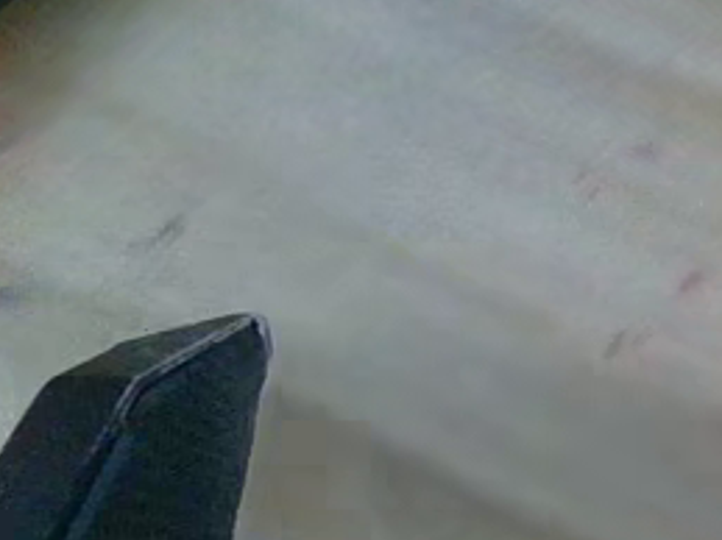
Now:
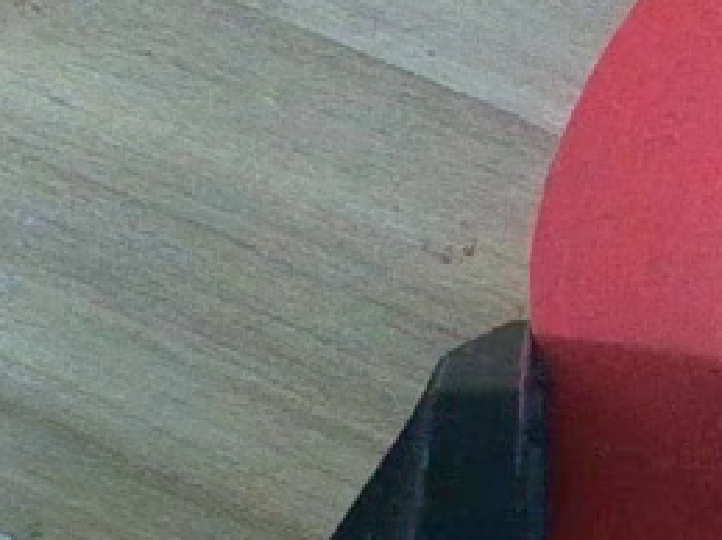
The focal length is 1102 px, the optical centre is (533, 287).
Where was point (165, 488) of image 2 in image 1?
out of view
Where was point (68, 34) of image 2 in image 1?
out of view
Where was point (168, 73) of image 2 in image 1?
hidden
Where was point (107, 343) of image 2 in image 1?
out of view
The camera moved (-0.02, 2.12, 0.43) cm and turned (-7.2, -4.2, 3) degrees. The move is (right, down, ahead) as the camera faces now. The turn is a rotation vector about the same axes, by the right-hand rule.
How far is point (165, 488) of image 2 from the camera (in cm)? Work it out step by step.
Same point in image 1: out of view, so can't triangulate
Depth by eye ~ 11.2 cm
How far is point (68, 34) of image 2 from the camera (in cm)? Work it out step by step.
Same point in image 1: out of view, so can't triangulate
Depth by eye ~ 11.5 cm
